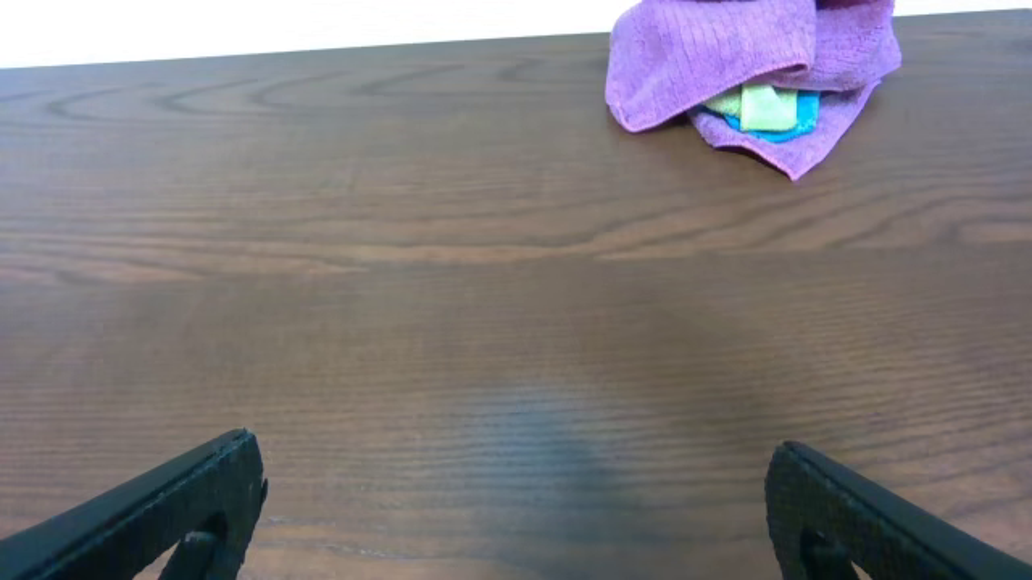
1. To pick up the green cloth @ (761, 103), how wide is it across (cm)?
Roughly 3.0 centimeters
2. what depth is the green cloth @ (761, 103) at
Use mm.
Roughly 368 millimeters
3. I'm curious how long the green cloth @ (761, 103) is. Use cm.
Roughly 6.1 centimeters
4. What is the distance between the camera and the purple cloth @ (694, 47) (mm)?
Roughly 387 millimeters
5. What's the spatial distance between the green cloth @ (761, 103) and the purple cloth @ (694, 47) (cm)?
Roughly 6.7 centimeters
